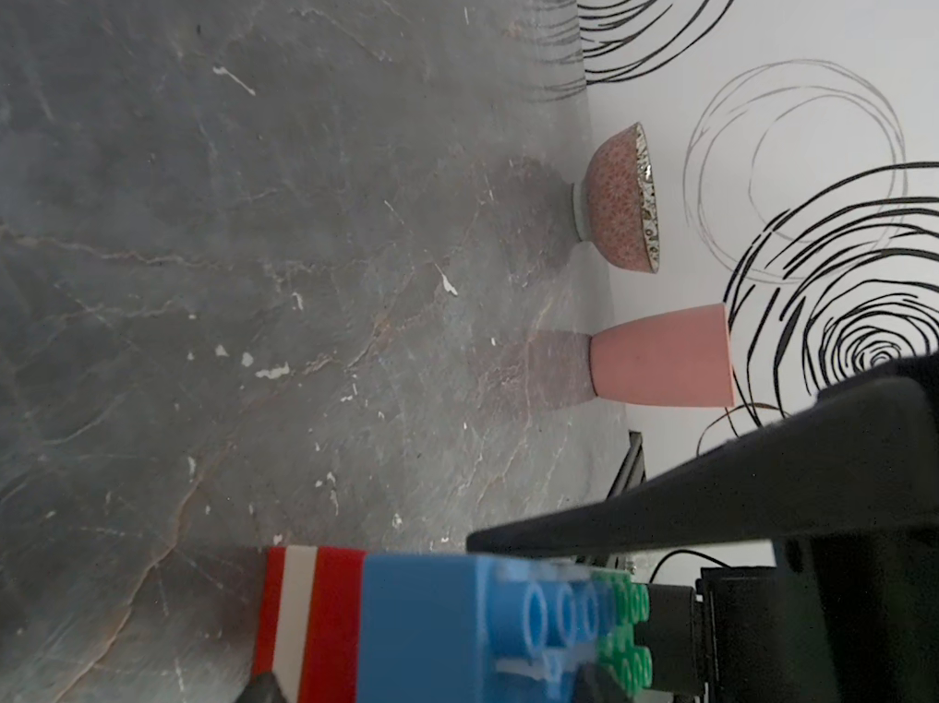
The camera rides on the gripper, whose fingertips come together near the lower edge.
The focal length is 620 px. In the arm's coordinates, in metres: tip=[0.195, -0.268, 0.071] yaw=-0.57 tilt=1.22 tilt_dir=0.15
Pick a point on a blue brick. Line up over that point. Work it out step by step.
Blue brick: pixel (476, 632)
Going straight down, the gripper lands at: (423, 683)
Offset right in the picture: about -0.011 m (measured parallel to the ground, though from here the point appears right of the landing spot)
Offset up in the picture: about 0.010 m
Picture right, in the arm's axes = (cos(yaw), sin(yaw)) = (cos(-0.57), sin(-0.57)) = (0.842, -0.540)
Picture up, in the arm's axes = (-sin(yaw), cos(yaw)) = (0.540, 0.842)
Move = offset right * picture right + offset up * picture up = -0.011 * (0.842, -0.540) + 0.010 * (0.540, 0.842) = (-0.004, 0.014) m
Goal = tip + move = (0.195, -0.268) + (-0.004, 0.014) = (0.191, -0.254) m
Length of the move = sqrt((-0.004)^2 + 0.014^2) = 0.015 m
Already lined up (within 0.02 m)? 0.015 < 0.02, so yes
